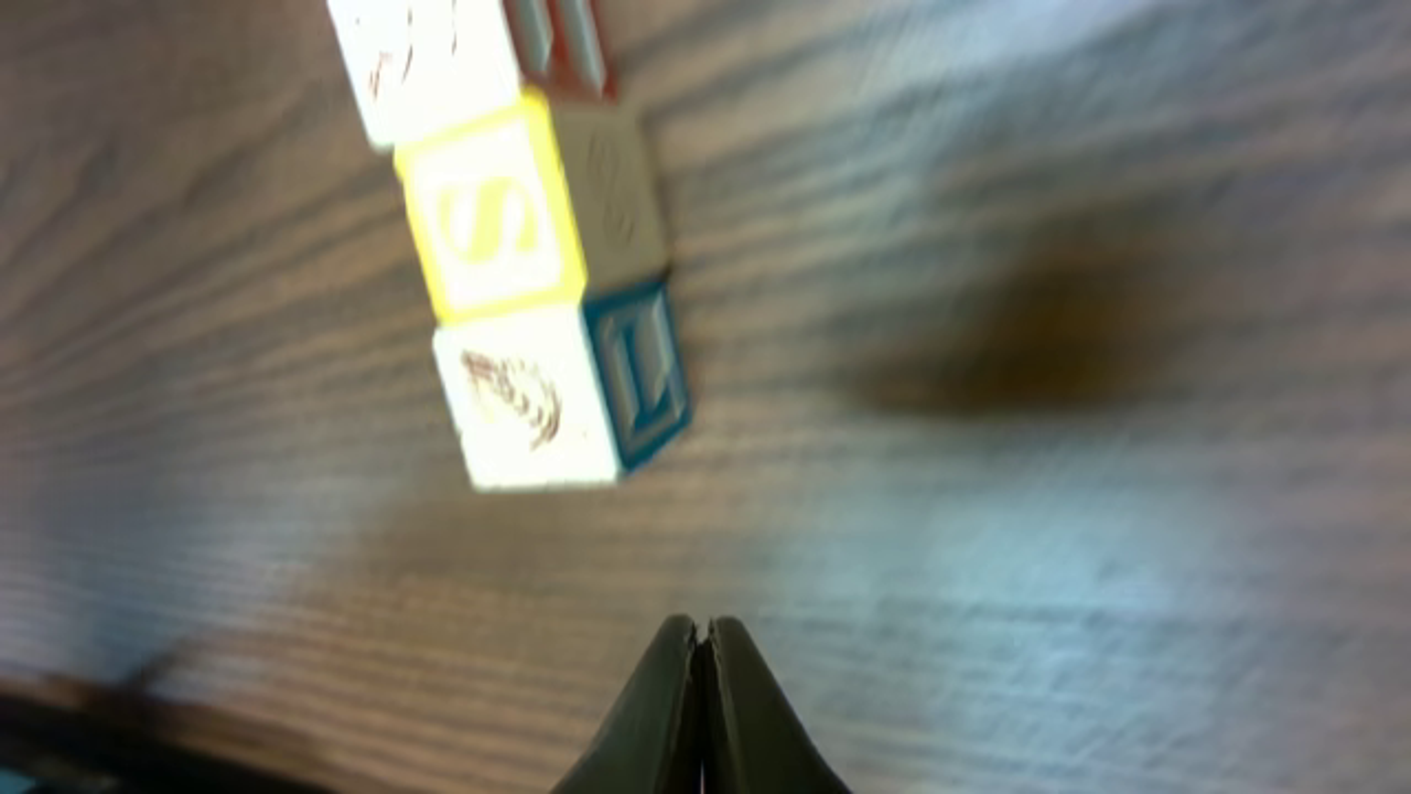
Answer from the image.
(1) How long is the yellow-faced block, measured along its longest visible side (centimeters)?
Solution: 4.1 cm
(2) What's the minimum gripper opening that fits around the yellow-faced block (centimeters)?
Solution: 2.8 cm
